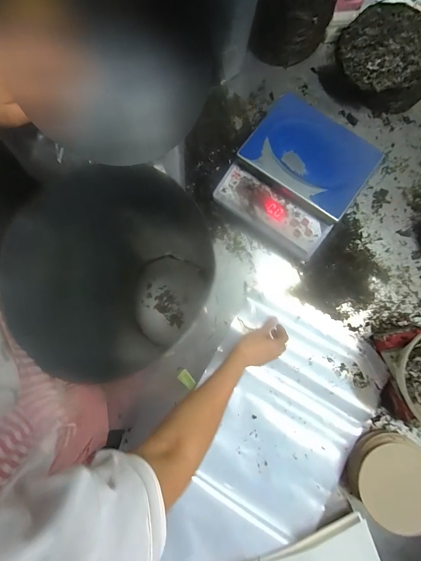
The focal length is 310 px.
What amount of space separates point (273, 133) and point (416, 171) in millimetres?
403

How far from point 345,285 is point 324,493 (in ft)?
1.49

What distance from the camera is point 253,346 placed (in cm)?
60.6

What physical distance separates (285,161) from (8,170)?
58.7 centimetres

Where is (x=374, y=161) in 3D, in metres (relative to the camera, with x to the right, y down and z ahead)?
(0.361, -0.262, 0.655)

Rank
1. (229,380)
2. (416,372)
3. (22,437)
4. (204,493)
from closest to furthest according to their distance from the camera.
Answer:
(22,437)
(229,380)
(416,372)
(204,493)

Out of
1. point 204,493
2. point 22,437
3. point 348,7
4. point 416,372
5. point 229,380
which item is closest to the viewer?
point 22,437

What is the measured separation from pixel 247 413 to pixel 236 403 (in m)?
0.03

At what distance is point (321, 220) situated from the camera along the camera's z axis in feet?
2.25

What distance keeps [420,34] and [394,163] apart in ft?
0.98

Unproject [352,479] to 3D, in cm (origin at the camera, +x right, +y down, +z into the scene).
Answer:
(30.2, 42.0, 66.2)

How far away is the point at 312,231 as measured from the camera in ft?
2.27

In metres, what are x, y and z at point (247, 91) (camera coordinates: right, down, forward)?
(0.103, -0.522, 0.824)

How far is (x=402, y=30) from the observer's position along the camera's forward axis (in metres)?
0.71

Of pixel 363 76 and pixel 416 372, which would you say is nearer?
pixel 416 372

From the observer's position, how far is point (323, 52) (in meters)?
0.86

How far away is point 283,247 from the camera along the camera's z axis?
73.5 centimetres

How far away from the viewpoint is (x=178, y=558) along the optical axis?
662mm

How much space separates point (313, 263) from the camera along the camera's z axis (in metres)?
0.75

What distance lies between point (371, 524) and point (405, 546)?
0.07 metres

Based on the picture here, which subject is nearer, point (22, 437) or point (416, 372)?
point (22, 437)

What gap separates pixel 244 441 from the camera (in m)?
0.69

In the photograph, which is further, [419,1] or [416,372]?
[419,1]
